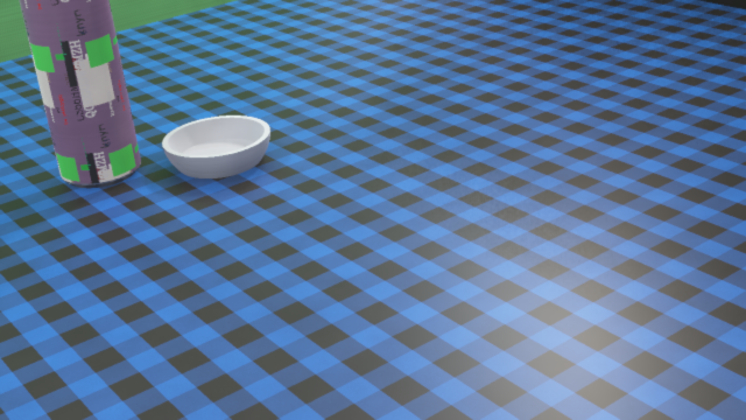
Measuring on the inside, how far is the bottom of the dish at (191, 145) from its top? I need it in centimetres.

1.4

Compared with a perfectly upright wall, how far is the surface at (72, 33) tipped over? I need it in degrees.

0

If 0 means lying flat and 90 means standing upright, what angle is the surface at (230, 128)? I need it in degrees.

70

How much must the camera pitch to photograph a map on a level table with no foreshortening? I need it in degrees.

64

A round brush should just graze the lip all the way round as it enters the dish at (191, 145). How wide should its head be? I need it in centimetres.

6.5

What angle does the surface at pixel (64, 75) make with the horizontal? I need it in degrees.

90

